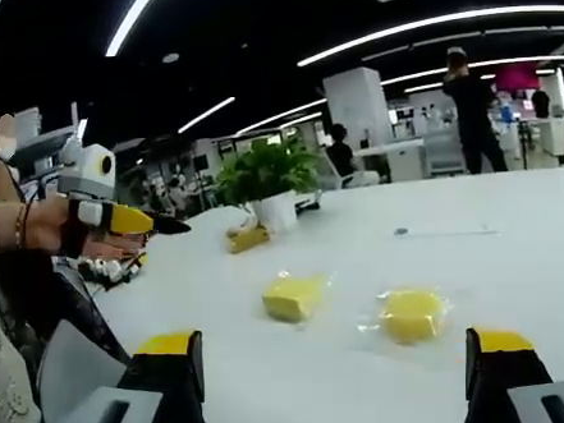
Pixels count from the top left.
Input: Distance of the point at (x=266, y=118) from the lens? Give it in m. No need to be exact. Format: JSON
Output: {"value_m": 6.00}
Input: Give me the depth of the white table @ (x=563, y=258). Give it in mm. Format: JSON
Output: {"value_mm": 257}
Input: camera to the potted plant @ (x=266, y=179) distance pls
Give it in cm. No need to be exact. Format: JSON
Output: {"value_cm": 83}
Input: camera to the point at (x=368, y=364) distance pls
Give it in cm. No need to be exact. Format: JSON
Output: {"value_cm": 27}
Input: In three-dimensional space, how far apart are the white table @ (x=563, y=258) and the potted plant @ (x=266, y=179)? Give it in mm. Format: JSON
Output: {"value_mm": 787}
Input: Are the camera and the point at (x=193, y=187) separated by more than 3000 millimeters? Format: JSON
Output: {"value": true}
